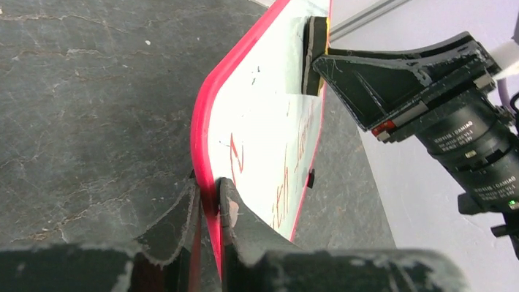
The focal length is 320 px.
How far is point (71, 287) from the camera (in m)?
0.03
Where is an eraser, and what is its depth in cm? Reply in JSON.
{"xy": [316, 54], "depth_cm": 29.0}
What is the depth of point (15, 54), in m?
0.28
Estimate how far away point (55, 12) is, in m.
0.32
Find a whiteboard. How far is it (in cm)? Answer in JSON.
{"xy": [265, 109], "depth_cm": 20.2}
